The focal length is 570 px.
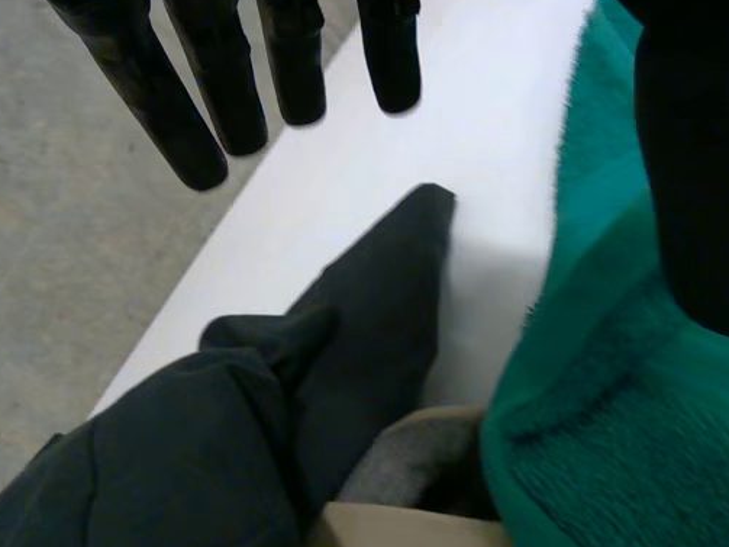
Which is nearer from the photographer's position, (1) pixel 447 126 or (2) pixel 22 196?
(1) pixel 447 126

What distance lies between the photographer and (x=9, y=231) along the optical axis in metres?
0.470

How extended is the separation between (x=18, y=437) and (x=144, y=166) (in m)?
0.257

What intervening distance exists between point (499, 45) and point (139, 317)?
0.385 metres

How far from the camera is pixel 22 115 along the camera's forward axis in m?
0.461

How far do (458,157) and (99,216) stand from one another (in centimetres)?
33.9

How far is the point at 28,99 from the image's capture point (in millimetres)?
461

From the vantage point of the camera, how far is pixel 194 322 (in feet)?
1.477

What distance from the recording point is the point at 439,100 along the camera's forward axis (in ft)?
1.192

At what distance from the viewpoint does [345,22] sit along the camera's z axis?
0.598 meters

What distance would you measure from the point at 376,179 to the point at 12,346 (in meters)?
0.344

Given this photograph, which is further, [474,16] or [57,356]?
[57,356]

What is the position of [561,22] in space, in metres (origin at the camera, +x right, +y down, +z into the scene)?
(0.111, -0.141, 0.316)

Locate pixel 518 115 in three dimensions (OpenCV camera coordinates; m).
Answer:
(0.080, -0.082, 0.293)

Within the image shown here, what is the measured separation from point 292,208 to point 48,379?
267mm

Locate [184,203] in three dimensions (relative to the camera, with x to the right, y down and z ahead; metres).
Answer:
(-0.165, -0.064, 0.534)

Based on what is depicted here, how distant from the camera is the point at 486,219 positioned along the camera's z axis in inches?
10.29

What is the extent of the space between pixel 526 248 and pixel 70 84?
1.354 ft

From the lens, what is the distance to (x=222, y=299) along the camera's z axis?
0.438m

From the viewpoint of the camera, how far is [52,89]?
1.534 feet
